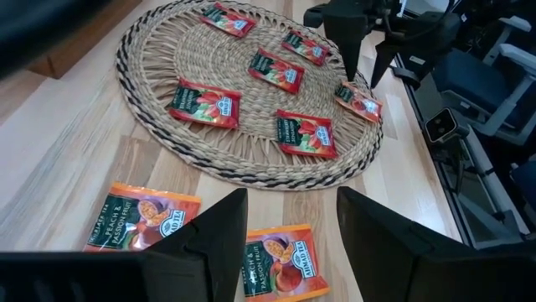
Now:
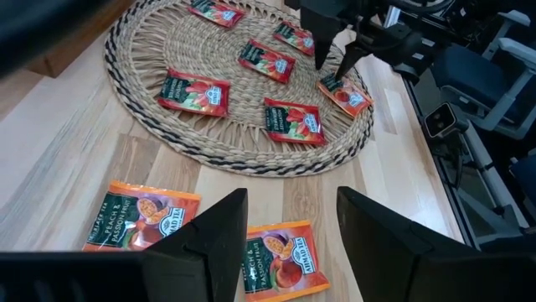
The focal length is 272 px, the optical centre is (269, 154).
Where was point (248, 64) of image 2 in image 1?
[258, 74]
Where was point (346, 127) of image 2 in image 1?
[356, 139]
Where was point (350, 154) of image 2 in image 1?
[360, 168]
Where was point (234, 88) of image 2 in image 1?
[244, 98]
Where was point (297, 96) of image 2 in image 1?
[307, 108]
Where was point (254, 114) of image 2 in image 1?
[264, 125]
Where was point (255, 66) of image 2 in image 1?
[265, 76]
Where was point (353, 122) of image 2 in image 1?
[362, 135]
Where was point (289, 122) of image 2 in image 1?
[301, 135]
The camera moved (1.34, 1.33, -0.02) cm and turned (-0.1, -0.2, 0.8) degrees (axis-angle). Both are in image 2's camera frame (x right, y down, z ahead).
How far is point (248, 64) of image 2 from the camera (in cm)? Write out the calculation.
Match in image 1: (258, 74)
Lens distortion: small
With the camera's turn undone = (258, 74) rotated by (0.1, 0.2, -0.8) degrees = (258, 74)
Shift in x = 258 − 248 = 10 px
Pixels from centre = 258 − 269 = -11 px
Depth = (focal length × move right − pixels from centre × move ahead) ÷ shift = (272 × 1.34 − (-11) × (-0.02)) ÷ 10 = (364.48 − 0.22) ÷ 10 = 364.26 ÷ 10 = 36.4 cm
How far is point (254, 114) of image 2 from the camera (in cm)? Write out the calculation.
Match in image 1: (264, 125)
Lens distortion: small
With the camera's turn undone = (264, 125) rotated by (0.1, 0.2, -0.8) degrees = (265, 125)
Shift in x = 265 − 254 = 11 px
Pixels from centre = 265 − 269 = -4 px
Depth = (focal length × move right − pixels from centre × move ahead) ÷ shift = (272 × 1.34 − (-4) × (-0.02)) ÷ 11 = (364.48 − 0.08) ÷ 11 = 364.4 ÷ 11 = 33.1 cm
